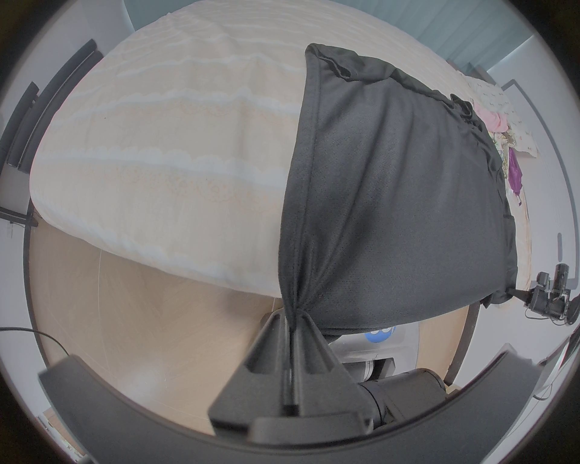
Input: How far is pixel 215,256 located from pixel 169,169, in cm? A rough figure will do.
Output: about 8 centimetres
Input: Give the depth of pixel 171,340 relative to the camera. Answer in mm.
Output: about 455 millimetres
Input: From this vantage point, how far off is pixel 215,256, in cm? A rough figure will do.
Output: about 10 centimetres
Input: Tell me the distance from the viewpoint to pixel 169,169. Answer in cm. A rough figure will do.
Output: about 10 centimetres
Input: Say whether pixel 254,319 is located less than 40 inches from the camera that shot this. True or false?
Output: true
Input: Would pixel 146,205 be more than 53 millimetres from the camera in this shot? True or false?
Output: true
